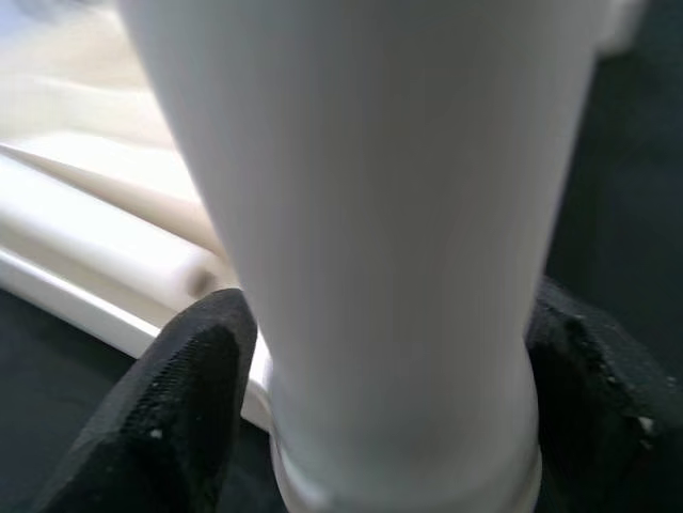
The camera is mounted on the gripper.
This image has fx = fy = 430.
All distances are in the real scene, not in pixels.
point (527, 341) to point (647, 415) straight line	2 cm.
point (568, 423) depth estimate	7 cm.
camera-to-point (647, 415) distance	6 cm.
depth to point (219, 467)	7 cm.
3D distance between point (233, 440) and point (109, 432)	2 cm.
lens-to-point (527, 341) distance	7 cm.
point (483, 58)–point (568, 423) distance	5 cm.
